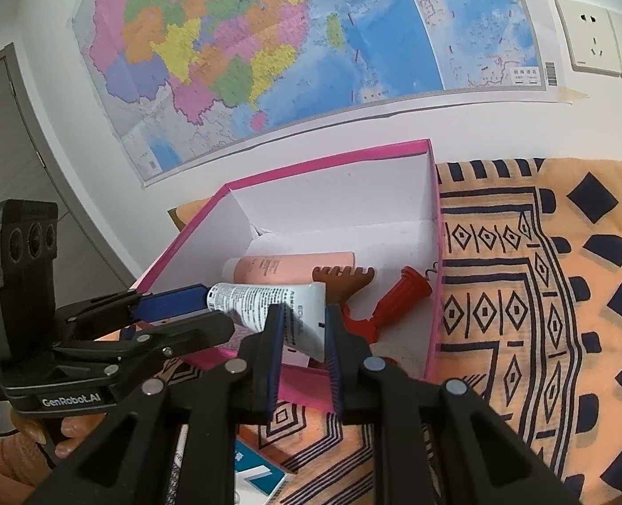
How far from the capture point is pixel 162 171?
1.958 ft

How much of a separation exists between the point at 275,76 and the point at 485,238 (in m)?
0.342

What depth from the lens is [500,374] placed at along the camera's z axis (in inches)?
6.21

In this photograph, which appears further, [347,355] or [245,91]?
[245,91]

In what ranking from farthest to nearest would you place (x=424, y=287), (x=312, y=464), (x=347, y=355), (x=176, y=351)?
(x=424, y=287), (x=312, y=464), (x=176, y=351), (x=347, y=355)

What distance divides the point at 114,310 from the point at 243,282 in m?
0.189

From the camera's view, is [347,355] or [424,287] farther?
[424,287]

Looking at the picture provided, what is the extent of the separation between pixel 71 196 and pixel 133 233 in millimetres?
494

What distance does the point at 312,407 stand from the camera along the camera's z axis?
20.3 centimetres

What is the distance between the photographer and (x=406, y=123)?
0.299 metres

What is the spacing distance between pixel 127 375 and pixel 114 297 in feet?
0.357

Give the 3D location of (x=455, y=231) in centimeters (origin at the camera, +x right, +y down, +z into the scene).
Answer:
(17.0, -2.4, 28.7)

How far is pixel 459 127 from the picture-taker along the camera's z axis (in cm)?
26.9

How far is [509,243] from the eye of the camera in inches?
9.73

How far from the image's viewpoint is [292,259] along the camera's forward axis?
32.3cm

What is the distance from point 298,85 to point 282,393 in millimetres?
360

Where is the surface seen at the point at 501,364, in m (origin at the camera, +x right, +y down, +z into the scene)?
(0.152, 0.090, 0.164)

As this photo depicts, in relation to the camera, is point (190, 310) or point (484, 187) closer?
point (190, 310)

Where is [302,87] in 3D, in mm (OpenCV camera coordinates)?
(-10, -223, 321)

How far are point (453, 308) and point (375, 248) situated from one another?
0.401 feet

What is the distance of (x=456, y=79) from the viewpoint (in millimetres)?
229

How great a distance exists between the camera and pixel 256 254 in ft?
1.335

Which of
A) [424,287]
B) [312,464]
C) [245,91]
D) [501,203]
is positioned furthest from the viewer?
[245,91]
